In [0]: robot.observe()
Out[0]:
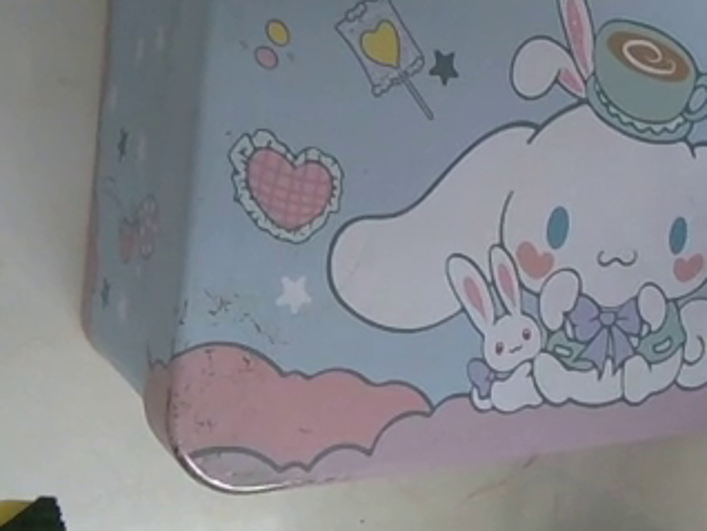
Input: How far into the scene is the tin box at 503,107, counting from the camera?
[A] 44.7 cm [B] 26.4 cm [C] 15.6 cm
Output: [C] 15.6 cm
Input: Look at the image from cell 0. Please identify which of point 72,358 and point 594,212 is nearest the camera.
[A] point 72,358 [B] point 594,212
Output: [B] point 594,212
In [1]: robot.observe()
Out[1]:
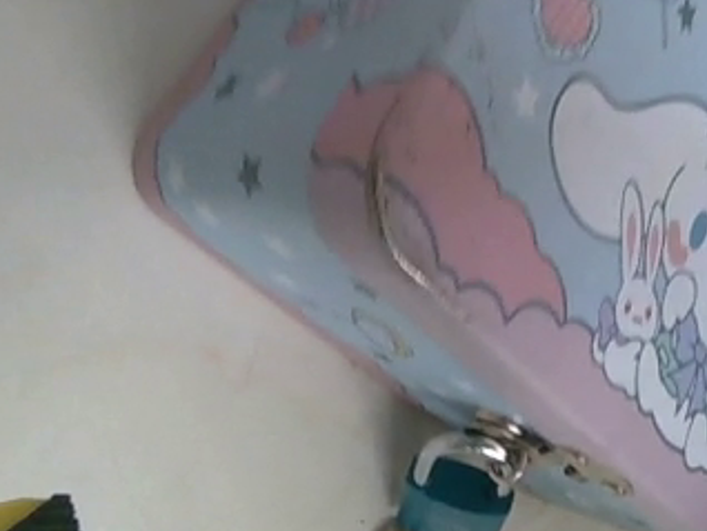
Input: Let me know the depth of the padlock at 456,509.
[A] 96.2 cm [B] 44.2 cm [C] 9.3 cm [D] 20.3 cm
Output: [D] 20.3 cm
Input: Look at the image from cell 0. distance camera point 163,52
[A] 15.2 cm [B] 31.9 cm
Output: [A] 15.2 cm
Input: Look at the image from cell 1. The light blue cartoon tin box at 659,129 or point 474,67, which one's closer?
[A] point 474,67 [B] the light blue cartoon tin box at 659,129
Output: [A] point 474,67
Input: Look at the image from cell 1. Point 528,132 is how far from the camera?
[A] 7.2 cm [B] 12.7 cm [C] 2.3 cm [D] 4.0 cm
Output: [B] 12.7 cm
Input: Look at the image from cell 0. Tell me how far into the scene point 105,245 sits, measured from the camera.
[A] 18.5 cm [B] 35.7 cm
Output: [A] 18.5 cm
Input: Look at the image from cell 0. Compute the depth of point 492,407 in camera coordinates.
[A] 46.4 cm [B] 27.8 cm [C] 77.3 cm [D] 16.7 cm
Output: [D] 16.7 cm
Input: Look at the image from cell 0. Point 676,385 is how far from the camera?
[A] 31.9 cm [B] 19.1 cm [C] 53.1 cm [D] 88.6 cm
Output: [B] 19.1 cm
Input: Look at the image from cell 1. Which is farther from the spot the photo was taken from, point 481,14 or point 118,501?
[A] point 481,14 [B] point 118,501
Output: [B] point 118,501
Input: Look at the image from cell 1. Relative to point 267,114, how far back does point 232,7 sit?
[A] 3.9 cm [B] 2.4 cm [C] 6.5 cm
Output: [A] 3.9 cm
